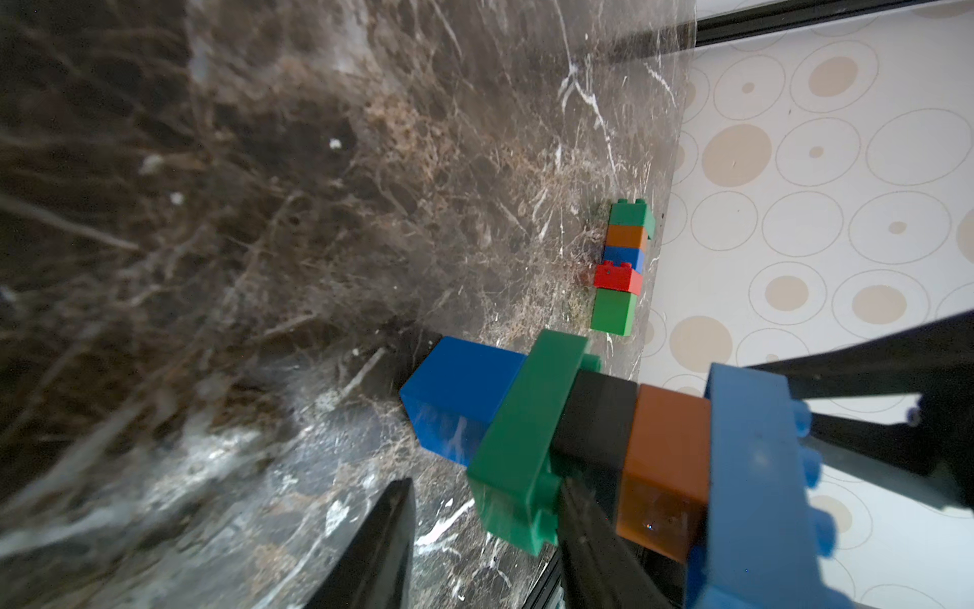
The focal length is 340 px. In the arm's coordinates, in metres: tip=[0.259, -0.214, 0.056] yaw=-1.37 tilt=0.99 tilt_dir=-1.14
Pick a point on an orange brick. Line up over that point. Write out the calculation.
Orange brick: at (664, 489)
Spot straight below the gripper: (483, 497)
Offset right in the picture ≈ 0.019 m
Offset up in the picture ≈ 0.009 m
Picture right, in the arm's axes = (cos(yaw), sin(yaw)) = (cos(-1.37), sin(-1.37)) = (0.199, -0.980)
Picture up, in the arm's axes = (-sin(yaw), cos(yaw)) = (0.980, 0.199)
Move = offset right × picture right + offset up × picture up = 0.019 × (0.199, -0.980) + 0.009 × (0.980, 0.199) = (0.013, -0.017) m
Goal = tip + move = (0.259, -0.214) + (0.013, -0.017) = (0.272, -0.231) m
Distance to move = √(0.013² + (-0.017)²) = 0.021 m
Already lined up (within 0.02 m)? 0.021 ≥ 0.02, so no
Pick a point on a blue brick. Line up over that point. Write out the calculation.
Blue brick: at (451, 396)
Spot straight below the gripper: (483, 497)
Offset right in the picture ≈ 0.021 m (measured parallel to the ground, though from here the point appears left of the landing spot)
Offset up in the picture ≈ 0.011 m
Picture right, in the arm's axes = (cos(yaw), sin(yaw)) = (cos(-1.37), sin(-1.37)) = (0.199, -0.980)
Picture up, in the arm's axes = (-sin(yaw), cos(yaw)) = (0.980, 0.199)
Move = offset right × picture right + offset up × picture up = 0.021 × (0.199, -0.980) + 0.011 × (0.980, 0.199) = (0.015, -0.018) m
Goal = tip + move = (0.259, -0.214) + (0.015, -0.018) = (0.274, -0.232) m
Distance to move = √(0.015² + (-0.018)²) = 0.023 m
Already lined up (within 0.02 m)? 0.023 ≥ 0.02, so no
